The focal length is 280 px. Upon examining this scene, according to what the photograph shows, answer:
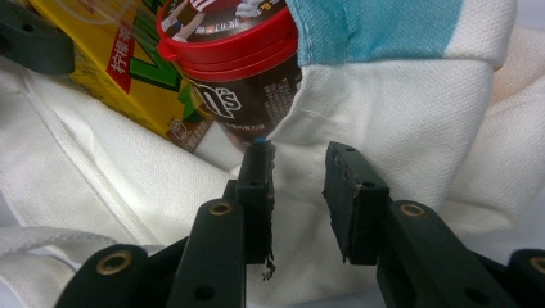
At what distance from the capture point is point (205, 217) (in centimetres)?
6.7

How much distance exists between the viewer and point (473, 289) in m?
0.047

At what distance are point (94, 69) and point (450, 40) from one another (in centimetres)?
13.1

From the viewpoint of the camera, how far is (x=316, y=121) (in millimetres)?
116

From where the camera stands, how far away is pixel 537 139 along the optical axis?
0.088 metres

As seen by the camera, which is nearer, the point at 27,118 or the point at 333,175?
the point at 333,175

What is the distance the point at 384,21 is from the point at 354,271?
89 mm

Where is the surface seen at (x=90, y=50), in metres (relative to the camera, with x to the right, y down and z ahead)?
(-0.071, -0.040, 0.108)

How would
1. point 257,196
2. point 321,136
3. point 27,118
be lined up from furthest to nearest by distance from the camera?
point 27,118 > point 321,136 > point 257,196

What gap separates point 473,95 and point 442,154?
2.0 cm

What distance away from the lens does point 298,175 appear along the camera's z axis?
11.7 centimetres

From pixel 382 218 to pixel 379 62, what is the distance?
0.058 meters

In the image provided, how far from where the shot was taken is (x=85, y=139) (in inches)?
5.39

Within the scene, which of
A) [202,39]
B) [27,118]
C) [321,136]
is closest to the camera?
[202,39]

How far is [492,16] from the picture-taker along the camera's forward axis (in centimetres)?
7.7

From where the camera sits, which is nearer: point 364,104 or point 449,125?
point 449,125

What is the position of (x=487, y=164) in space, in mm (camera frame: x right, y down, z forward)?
(72, 4, 93)

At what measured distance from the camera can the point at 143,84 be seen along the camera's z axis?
12.8 centimetres

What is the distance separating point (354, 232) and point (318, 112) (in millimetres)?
54

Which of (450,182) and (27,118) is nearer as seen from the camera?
(450,182)

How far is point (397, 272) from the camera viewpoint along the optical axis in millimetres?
66

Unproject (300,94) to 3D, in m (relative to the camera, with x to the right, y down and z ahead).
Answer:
(0.010, -0.022, 0.103)

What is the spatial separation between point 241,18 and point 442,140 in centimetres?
7.7
